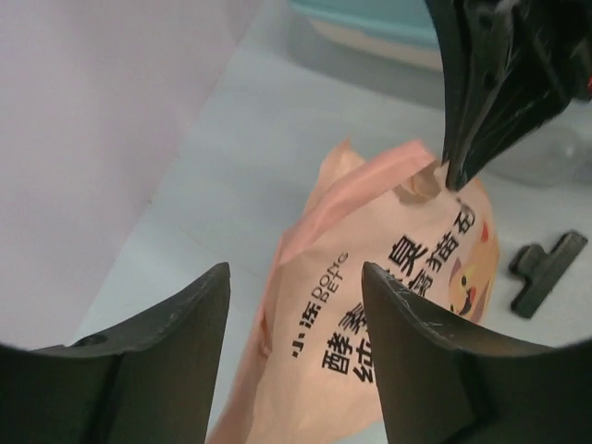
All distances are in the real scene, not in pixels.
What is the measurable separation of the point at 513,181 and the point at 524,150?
39 mm

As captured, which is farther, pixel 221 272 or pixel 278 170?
pixel 278 170

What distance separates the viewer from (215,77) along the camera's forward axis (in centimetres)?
62.7

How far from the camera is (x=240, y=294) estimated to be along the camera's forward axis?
50.3cm

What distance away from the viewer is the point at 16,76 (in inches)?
16.15

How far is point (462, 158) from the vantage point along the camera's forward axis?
8.90 inches

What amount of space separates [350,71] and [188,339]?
1.706 feet

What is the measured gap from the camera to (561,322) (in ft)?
1.16

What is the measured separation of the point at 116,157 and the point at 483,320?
53.7cm

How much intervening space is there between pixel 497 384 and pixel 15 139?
1.790 ft

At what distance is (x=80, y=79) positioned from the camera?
463mm

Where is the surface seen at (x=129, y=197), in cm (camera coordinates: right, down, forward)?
(-27.6, -4.5, 58.3)

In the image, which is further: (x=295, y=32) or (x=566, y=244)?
(x=295, y=32)

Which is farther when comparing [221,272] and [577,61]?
[577,61]

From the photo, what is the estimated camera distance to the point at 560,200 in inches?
15.07

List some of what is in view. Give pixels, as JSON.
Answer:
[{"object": "bag", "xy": [319, 338]}]

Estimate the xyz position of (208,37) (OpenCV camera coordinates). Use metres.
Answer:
(-0.148, -0.307, 0.587)

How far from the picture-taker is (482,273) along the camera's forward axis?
30.5 cm
